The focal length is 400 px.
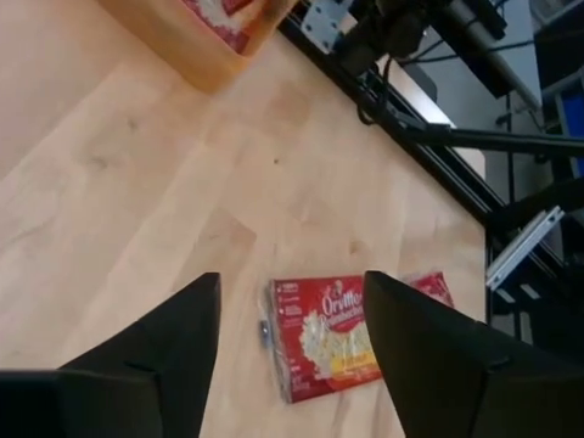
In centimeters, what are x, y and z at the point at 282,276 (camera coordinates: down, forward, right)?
(5.5, 37.2, -0.9)

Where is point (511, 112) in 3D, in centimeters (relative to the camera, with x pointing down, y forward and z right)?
(-92.1, 357.3, 188.9)

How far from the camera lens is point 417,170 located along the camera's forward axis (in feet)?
1.973

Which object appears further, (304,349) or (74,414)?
(304,349)

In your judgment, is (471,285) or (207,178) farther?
(471,285)

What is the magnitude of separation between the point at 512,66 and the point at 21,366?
978mm

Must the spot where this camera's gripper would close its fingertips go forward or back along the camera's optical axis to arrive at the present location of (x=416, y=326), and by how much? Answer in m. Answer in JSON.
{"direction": "back", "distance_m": 0.033}

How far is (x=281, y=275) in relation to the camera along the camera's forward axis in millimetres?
373

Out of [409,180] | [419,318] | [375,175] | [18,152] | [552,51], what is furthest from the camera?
[552,51]

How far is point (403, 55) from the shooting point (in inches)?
20.12

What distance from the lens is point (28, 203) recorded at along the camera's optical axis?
254 millimetres

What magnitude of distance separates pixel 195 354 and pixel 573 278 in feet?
2.844

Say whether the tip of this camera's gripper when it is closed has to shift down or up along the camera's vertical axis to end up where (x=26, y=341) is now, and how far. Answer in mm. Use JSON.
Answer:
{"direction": "down", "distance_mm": 56}

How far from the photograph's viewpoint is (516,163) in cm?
342.2

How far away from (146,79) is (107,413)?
36.2cm

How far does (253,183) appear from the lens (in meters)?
0.390

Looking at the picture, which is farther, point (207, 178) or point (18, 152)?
point (207, 178)

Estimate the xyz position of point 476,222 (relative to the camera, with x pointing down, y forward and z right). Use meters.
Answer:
(0.005, 0.663, 0.296)

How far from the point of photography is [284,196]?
16.15 inches

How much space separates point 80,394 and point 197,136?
350 millimetres

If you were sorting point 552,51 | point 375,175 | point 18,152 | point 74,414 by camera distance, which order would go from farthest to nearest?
point 552,51 → point 375,175 → point 18,152 → point 74,414

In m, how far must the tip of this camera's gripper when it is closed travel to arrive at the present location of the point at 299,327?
0.252

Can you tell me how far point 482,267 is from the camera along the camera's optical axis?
62.5cm

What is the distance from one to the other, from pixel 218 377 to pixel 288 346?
0.067 metres

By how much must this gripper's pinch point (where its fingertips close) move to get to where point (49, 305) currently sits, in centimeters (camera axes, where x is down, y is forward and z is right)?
(3.7, 13.2, -15.8)

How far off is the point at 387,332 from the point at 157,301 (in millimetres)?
237

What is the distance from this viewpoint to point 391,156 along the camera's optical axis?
22.43 inches
